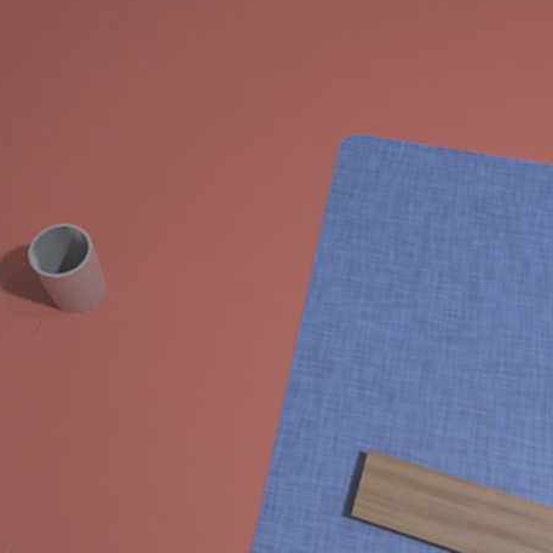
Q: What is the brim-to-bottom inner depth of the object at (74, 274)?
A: 3.9 cm
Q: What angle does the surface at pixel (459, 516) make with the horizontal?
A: 0 deg
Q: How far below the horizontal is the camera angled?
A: 60 deg
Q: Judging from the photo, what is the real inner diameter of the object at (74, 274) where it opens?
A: 2.9 cm
